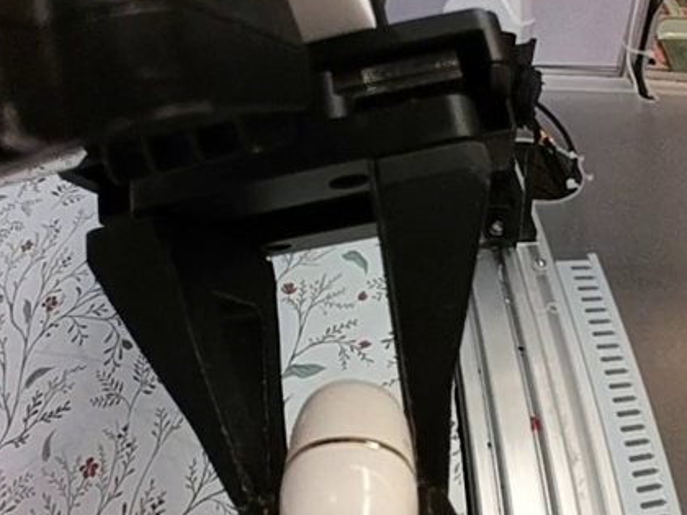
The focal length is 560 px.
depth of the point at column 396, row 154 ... 98 mm
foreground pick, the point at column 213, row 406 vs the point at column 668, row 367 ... the point at column 213, row 406
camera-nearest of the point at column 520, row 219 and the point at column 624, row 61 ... the point at column 520, row 219
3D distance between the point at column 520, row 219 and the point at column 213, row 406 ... 391 mm
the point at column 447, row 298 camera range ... 101 mm
